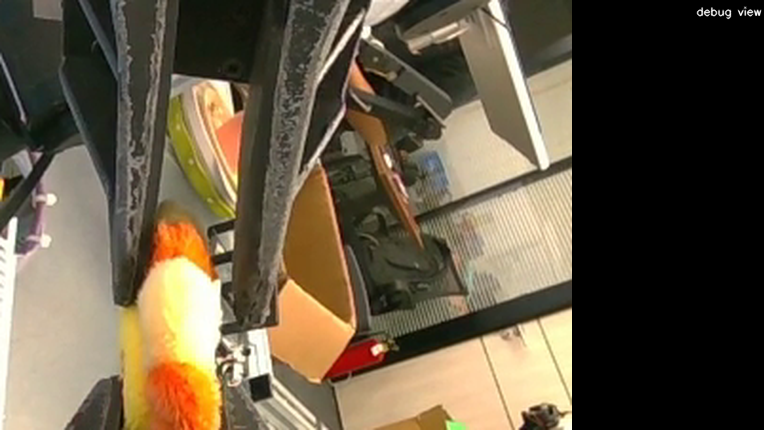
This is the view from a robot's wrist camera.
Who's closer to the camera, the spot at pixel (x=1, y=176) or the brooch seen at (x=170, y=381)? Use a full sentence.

Checking the spot at pixel (x=1, y=176) against the brooch seen at (x=170, y=381), the one with less depth is the brooch seen at (x=170, y=381).

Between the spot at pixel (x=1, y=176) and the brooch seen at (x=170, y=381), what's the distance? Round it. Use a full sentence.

The Euclidean distance from the spot at pixel (x=1, y=176) to the brooch seen at (x=170, y=381) measures 46 cm.

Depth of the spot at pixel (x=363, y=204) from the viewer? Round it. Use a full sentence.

The range from the camera to the spot at pixel (x=363, y=204) is 396 cm.

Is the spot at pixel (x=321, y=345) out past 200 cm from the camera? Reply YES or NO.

NO

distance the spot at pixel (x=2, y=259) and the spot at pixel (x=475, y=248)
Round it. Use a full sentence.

The Euclidean distance from the spot at pixel (x=2, y=259) to the spot at pixel (x=475, y=248) measures 410 cm.

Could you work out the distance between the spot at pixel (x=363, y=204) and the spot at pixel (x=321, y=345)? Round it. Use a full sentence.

A string stretched from the spot at pixel (x=363, y=204) to the spot at pixel (x=321, y=345) would measure 289 cm.

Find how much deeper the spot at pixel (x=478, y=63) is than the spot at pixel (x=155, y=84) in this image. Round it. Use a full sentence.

The camera's distance to the spot at pixel (x=478, y=63) is greater than its distance to the spot at pixel (x=155, y=84) by 97 cm.

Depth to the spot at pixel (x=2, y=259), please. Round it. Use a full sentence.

The depth of the spot at pixel (x=2, y=259) is 48 cm.

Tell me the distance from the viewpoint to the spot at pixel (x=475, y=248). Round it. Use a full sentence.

From the viewpoint of this photo, the spot at pixel (x=475, y=248) is 438 cm away.

